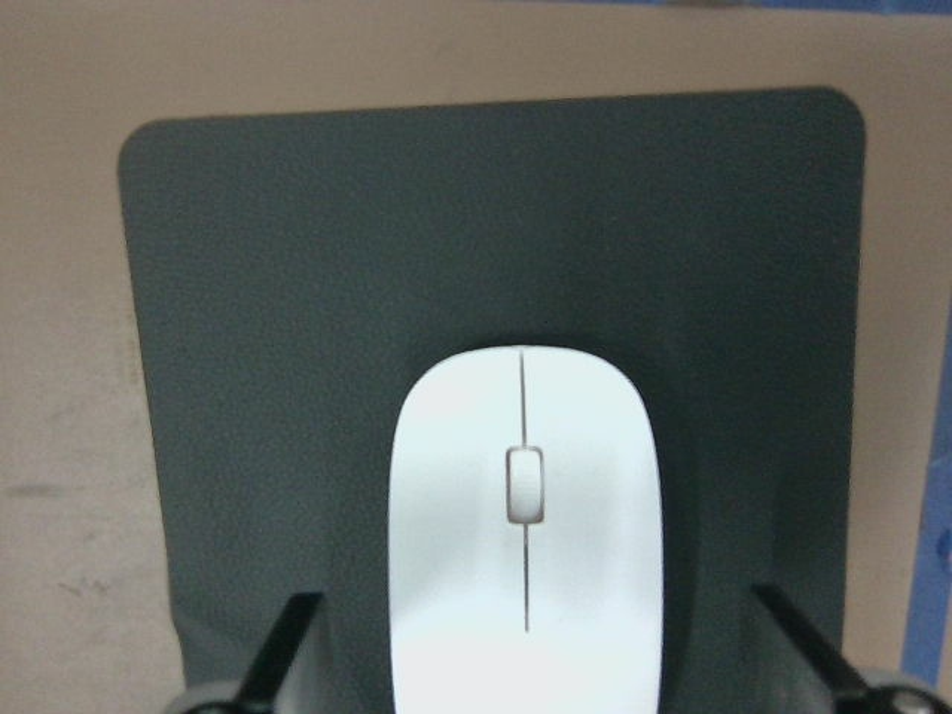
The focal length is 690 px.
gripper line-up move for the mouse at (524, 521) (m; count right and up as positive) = (-0.002, +0.026)
